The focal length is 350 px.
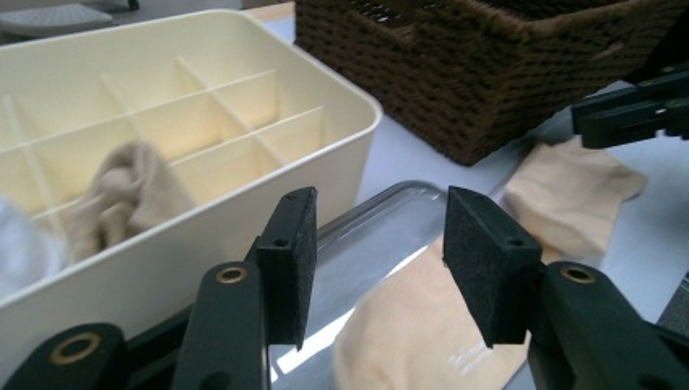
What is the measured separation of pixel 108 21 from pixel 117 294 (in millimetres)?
1850

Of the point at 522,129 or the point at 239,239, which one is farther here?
the point at 522,129

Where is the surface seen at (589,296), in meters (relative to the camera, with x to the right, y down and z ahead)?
(0.043, 0.018, 0.061)

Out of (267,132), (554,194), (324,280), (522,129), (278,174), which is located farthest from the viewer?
(522,129)

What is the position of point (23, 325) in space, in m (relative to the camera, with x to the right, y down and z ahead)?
(-0.115, 0.047, 0.125)

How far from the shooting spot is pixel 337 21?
1.111 feet

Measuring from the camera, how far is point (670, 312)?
0.714 ft

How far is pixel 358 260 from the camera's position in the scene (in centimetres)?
22.5

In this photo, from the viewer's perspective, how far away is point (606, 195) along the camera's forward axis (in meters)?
0.275

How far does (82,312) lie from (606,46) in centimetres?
44.1

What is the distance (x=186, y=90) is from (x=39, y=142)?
0.391 feet

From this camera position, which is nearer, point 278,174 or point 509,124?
point 278,174

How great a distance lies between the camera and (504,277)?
0.072m

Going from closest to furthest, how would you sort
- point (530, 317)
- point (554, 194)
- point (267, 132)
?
point (530, 317) → point (267, 132) → point (554, 194)

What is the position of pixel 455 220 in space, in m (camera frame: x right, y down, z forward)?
(0.030, 0.007, 0.095)

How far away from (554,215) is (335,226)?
0.158 metres

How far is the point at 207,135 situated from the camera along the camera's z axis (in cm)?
27.7

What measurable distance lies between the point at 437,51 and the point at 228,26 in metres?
0.174

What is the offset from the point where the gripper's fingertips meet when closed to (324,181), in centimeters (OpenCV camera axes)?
(-2.2, -1.4, 8.7)

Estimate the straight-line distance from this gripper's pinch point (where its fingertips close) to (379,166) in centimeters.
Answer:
18.0

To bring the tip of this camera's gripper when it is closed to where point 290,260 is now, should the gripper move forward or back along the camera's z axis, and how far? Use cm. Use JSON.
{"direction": "back", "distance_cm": 4.0}

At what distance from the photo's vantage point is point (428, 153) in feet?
1.004

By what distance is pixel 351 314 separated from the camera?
0.624 ft

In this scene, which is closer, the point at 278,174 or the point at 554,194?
the point at 278,174

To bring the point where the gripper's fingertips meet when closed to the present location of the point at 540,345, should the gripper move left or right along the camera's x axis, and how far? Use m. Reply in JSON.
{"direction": "right", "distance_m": 0.028}

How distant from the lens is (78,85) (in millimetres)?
254
